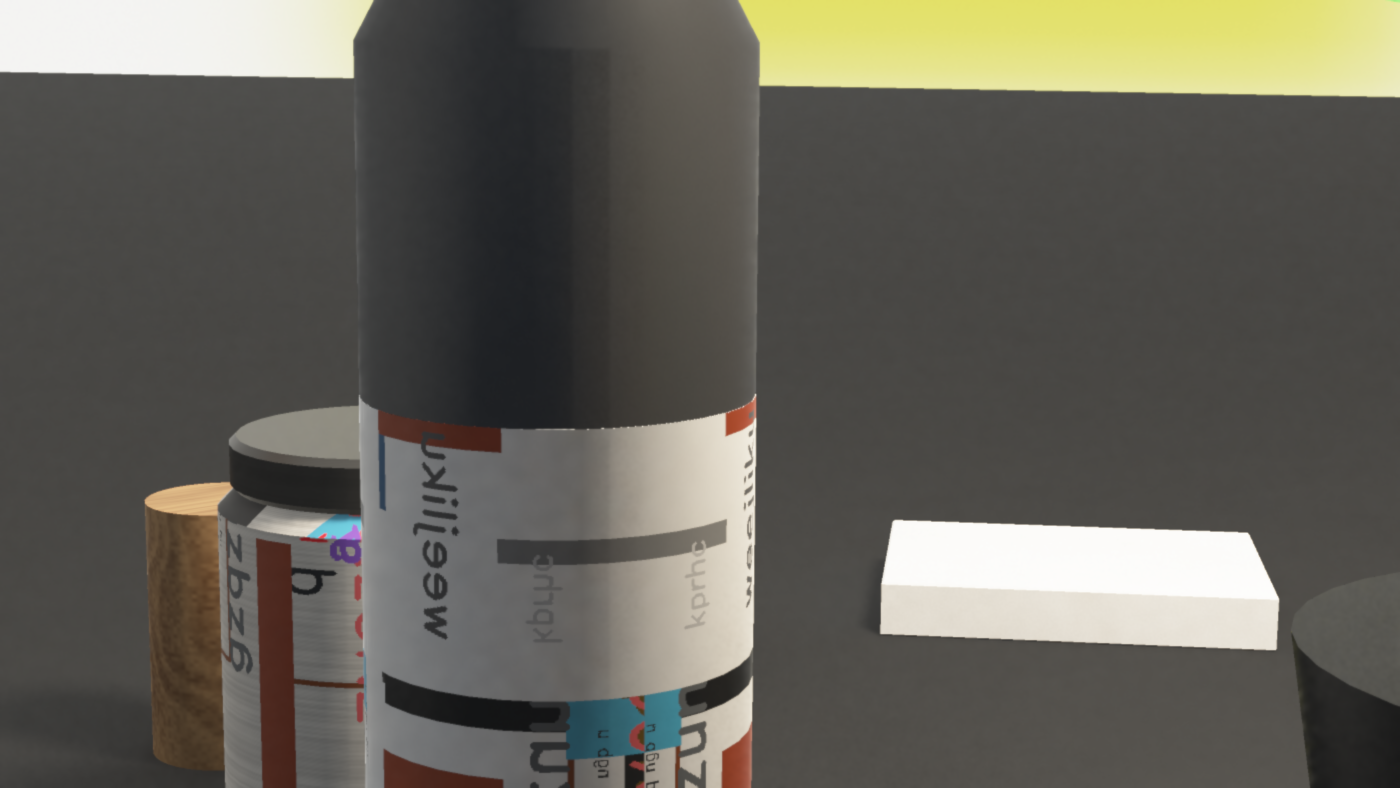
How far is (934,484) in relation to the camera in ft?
3.798

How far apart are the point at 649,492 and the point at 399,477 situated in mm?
54

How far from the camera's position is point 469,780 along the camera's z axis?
0.497 meters

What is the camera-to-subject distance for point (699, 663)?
1.652 ft

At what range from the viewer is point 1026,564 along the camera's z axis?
0.917 meters

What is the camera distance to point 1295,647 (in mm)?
448

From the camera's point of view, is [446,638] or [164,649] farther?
[164,649]

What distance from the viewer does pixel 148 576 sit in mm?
739

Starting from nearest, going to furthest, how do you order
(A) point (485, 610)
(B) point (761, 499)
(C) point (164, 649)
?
(A) point (485, 610)
(C) point (164, 649)
(B) point (761, 499)

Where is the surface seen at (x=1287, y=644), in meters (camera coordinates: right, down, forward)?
(0.221, 0.094, 0.885)

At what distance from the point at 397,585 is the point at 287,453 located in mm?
126

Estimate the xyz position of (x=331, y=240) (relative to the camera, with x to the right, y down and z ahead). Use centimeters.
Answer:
(-34.2, -14.2, 217.7)

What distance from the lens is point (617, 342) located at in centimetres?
48.0

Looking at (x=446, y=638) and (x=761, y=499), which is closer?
(x=446, y=638)

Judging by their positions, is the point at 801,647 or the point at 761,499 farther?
the point at 761,499

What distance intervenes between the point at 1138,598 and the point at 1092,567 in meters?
0.038

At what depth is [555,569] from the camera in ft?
1.594

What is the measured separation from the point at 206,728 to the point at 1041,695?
0.287 metres

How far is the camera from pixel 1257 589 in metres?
0.882

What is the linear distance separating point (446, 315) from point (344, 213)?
6.461 feet

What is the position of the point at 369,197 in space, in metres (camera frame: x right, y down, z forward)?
(-0.070, -0.041, 0.495)

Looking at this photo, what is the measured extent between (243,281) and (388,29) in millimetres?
1435

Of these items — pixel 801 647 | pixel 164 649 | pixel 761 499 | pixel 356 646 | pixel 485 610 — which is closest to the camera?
pixel 485 610
